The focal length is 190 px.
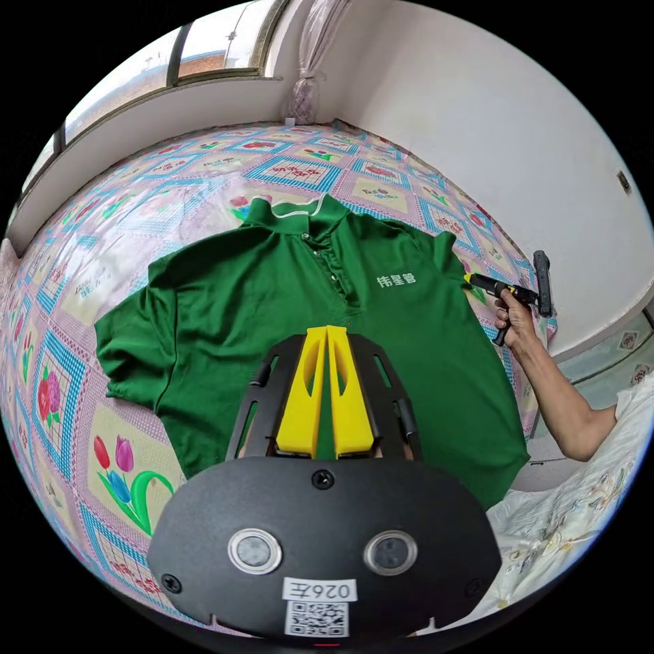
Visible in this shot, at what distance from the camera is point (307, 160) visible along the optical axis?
0.558 m

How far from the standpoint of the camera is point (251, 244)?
303 mm

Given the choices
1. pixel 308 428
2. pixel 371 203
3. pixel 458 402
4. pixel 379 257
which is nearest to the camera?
pixel 308 428

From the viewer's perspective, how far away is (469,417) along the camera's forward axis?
272 millimetres

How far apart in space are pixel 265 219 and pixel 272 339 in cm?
24.6

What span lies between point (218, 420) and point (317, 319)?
7.41 inches

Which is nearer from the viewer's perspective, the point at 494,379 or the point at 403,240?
the point at 494,379

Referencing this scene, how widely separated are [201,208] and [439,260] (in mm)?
596

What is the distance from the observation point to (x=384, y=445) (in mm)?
61

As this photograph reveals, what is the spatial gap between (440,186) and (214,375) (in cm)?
131.9

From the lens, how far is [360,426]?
0.068 m

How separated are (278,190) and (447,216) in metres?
0.644

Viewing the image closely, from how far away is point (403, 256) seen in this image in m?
0.396

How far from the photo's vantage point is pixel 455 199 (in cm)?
77.2

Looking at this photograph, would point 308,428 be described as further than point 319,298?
No

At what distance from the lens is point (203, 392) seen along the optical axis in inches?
8.05

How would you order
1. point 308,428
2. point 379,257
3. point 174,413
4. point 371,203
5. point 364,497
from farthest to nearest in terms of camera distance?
point 371,203 > point 379,257 > point 174,413 > point 308,428 > point 364,497

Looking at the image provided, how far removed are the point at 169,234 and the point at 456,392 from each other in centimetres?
64.1

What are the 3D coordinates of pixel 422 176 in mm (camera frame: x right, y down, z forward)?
(527, -886, 788)

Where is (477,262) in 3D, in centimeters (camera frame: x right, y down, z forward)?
(50.5, -24.1, 51.1)

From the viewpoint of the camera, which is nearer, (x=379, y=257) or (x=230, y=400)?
(x=230, y=400)

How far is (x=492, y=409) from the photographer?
0.962 ft

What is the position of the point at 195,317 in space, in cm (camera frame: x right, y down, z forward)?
(-19.0, -2.3, 23.5)
